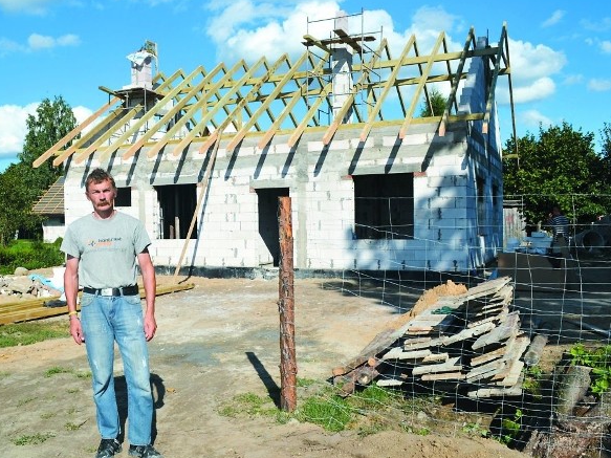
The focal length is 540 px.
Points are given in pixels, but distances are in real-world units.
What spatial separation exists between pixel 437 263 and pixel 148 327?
9.63 metres

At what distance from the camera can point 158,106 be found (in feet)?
51.6

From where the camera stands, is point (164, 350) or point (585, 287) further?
point (585, 287)

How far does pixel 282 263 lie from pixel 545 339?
12.5 feet

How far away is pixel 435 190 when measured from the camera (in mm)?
12359

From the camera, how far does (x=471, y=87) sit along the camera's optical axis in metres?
12.9

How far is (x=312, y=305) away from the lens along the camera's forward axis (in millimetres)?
10276

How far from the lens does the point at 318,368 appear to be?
6110 millimetres

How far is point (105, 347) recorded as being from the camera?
12.4 feet

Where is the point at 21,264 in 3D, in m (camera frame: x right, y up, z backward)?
(-9.98, -1.25, -19.03)

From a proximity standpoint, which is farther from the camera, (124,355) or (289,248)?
(289,248)

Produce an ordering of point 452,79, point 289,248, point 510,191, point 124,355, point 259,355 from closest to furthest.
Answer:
point 124,355 < point 289,248 < point 259,355 < point 452,79 < point 510,191

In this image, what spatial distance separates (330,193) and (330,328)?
5751 millimetres

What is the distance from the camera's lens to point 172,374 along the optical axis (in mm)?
6082

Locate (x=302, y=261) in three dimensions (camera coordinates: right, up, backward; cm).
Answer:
(-8, -83, -1376)

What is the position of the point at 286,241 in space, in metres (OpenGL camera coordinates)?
(-0.17, -0.11, -4.78)

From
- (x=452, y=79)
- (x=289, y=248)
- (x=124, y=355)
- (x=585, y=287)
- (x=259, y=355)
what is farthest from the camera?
(x=452, y=79)

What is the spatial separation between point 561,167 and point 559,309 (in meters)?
18.3

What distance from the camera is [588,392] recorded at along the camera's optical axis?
5.02 meters

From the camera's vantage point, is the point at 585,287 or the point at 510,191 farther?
the point at 510,191

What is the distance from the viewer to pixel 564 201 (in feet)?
77.8

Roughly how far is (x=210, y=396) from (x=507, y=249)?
13.8 metres

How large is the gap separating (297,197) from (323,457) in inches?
404
